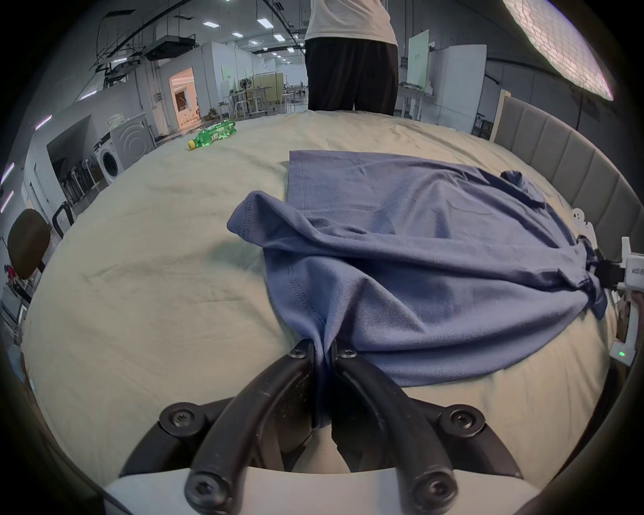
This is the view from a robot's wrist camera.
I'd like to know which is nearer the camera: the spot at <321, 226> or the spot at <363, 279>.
The spot at <363, 279>
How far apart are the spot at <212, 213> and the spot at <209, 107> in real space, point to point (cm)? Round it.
718 cm
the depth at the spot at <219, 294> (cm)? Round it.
12 cm
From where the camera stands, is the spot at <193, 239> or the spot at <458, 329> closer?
The spot at <458, 329>
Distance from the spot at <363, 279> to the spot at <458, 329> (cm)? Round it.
7 cm
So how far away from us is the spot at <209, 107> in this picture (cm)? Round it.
417 cm
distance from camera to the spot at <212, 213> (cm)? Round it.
19 cm
